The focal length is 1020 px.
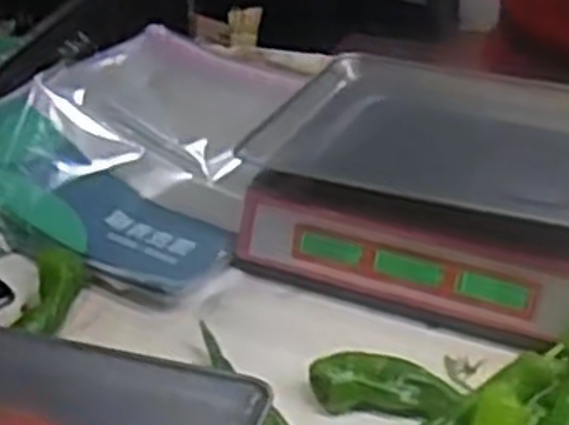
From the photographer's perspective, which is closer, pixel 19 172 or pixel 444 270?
pixel 444 270

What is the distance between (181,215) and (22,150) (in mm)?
170

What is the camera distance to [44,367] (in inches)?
24.71

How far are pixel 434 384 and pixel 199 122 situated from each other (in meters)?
0.445

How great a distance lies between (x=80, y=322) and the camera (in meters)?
0.853

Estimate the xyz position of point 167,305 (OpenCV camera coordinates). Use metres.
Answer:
(-0.099, 0.079, 0.854)

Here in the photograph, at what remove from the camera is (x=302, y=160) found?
2.827 ft

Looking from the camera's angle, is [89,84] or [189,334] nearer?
[189,334]

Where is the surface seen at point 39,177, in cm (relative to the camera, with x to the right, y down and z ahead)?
(-23.7, -3.4, 97.1)

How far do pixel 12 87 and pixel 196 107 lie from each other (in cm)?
19.4

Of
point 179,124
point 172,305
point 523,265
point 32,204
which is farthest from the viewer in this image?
point 179,124

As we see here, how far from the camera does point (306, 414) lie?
0.746 m

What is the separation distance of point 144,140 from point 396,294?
1.166 feet

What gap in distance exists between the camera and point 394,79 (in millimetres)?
995

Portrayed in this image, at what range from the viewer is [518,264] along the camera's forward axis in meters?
0.772

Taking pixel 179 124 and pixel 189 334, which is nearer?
pixel 189 334

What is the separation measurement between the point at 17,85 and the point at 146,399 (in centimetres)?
51.9

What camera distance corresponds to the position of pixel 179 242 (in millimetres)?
918

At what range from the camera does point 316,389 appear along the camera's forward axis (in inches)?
29.77

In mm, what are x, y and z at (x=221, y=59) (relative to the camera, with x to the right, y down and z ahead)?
(-72, -173, 1156)

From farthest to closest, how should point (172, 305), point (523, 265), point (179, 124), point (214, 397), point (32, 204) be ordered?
point (179, 124) → point (32, 204) → point (172, 305) → point (523, 265) → point (214, 397)

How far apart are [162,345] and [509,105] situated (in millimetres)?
383

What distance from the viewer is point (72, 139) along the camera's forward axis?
101.4 cm
